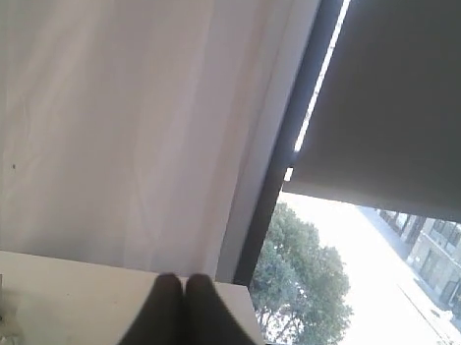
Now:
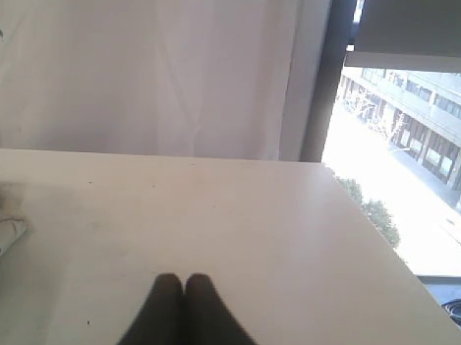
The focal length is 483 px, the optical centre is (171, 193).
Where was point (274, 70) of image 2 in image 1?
[219, 212]
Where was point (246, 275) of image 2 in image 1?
out of view
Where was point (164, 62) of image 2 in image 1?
[136, 198]
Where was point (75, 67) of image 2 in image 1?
[67, 195]
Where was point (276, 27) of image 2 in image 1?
[223, 183]
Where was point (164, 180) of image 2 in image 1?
[124, 295]
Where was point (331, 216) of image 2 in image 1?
hidden
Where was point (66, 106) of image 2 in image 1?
[56, 221]
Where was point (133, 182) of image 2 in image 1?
[100, 295]
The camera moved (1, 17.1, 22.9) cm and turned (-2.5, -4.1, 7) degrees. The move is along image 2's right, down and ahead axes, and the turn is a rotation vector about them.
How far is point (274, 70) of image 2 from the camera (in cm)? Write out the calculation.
Match in image 1: (219, 212)
Lens distortion: small
Corrected for the turn = (219, 212) rotated by (2.5, 4.1, -7) degrees = (255, 183)
Parallax in y = 183 - 70 = 113 px
Pixels from centre = 183 - 193 = -10 px
Depth = (focal length * move down - pixels from centre * move ahead) / parallax = (483 * 17.1 - (-10) * 22.9) / 113 = (8259.3 - (-229)) / 113 = 8488.3 / 113 = 75.1 cm
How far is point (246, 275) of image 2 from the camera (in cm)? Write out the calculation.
Match in image 1: out of view, so can't triangulate
Depth ≈ 48.3 cm
